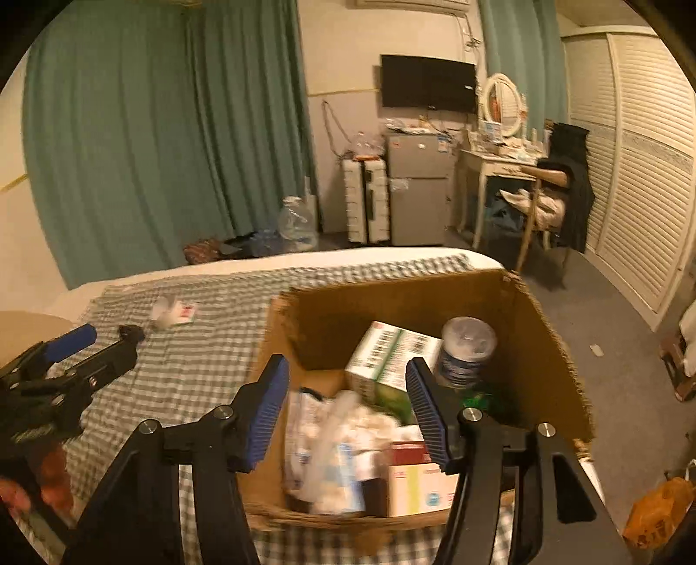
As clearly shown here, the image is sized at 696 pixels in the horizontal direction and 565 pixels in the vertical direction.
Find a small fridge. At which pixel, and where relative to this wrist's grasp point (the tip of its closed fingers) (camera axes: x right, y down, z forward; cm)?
[418, 187], offset (45.6, -71.1, 148.1)

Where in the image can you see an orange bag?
[657,509]

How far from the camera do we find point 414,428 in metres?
0.244

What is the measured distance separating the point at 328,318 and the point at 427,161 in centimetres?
157.8

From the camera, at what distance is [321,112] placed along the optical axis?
1.666 m

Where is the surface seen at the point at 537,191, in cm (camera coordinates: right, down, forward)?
(99.0, -52.5, 107.3)

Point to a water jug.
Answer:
[298,224]

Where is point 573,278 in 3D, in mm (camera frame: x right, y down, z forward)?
(1586, -90, 1391)

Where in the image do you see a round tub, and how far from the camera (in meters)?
(468, 348), 0.275 meters

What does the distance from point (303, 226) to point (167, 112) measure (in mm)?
1356

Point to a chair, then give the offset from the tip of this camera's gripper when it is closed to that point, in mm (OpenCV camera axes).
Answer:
(549,176), offset (1021, -622, 854)

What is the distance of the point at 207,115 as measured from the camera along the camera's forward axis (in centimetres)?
163.3

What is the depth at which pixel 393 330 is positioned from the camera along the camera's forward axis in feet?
0.967

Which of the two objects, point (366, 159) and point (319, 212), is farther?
point (319, 212)

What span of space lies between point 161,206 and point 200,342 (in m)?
1.401

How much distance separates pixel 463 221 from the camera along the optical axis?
196.2cm

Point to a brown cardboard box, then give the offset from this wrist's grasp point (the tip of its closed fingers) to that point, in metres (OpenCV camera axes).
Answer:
(535,330), offset (0.191, 0.004, 0.095)

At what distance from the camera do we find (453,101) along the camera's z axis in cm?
148.8

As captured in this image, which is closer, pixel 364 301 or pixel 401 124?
pixel 364 301

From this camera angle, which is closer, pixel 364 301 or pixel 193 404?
pixel 364 301

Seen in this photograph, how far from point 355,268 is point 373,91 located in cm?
173.6

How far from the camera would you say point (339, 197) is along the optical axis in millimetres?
2033

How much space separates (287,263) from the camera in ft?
1.983
